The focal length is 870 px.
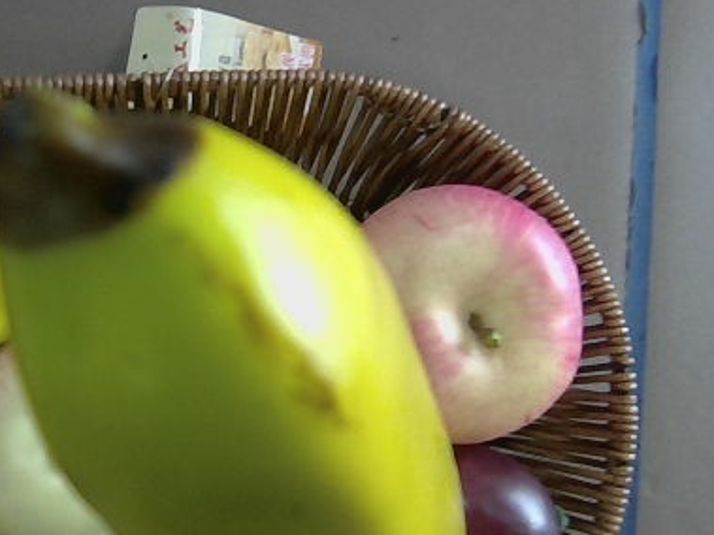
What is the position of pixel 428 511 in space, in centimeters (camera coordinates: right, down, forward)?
(0.9, 3.1, 11.1)

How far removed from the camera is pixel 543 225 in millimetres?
273

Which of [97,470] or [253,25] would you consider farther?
[253,25]

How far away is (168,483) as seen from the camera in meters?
0.095

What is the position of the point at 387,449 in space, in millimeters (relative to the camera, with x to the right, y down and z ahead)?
(4, 22, 105)

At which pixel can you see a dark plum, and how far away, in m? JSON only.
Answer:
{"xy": [505, 526], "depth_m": 0.275}

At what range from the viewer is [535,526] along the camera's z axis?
0.918 ft

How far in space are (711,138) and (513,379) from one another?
17.8cm

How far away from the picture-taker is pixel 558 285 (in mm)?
266

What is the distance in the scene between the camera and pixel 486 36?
0.358 m

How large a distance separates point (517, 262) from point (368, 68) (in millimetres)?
121

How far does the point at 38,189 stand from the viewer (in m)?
0.090

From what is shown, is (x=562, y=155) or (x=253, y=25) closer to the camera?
(x=253, y=25)

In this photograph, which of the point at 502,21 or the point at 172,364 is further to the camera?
the point at 502,21

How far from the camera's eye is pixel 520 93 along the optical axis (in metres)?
0.359

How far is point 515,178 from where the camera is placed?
0.309 meters

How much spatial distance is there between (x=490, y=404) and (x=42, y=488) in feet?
0.425

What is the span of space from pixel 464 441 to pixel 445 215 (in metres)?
0.070
